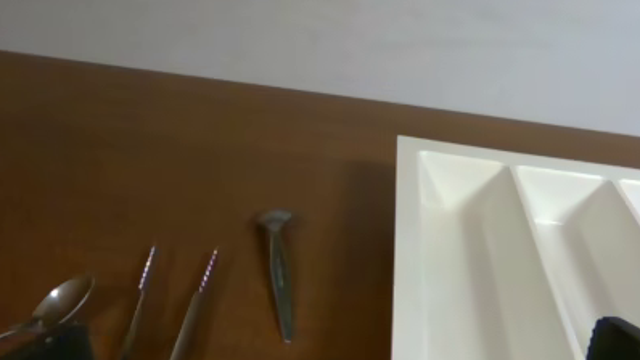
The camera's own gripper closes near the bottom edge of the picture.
Q1. Gripper needs to go left or right to reach the spoon at column 61, row 301?
A1. Left

Q2. Along the approach vector, what's the offset from the TCP to the spoon at column 61, row 301 (centimeters)?
A2. 16.7 centimeters

